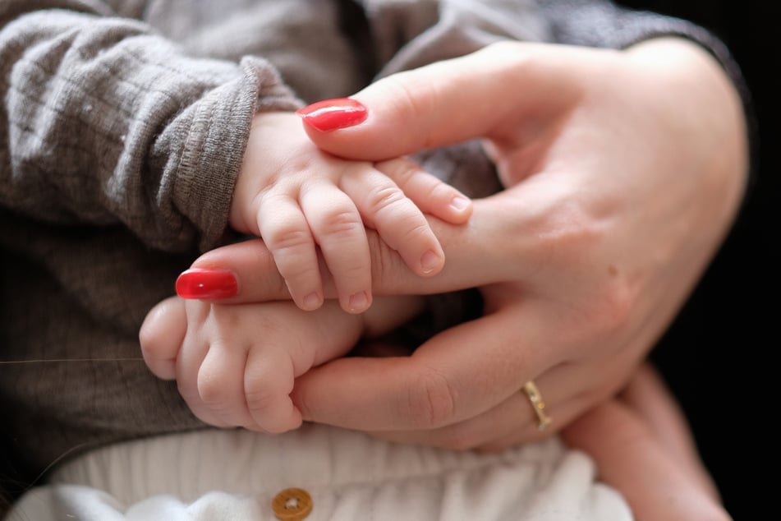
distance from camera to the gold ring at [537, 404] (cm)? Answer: Around 28.0 cm.
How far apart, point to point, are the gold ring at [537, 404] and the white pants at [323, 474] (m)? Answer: 0.062 m or so.
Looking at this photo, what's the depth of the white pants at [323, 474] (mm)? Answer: That's 272 mm.
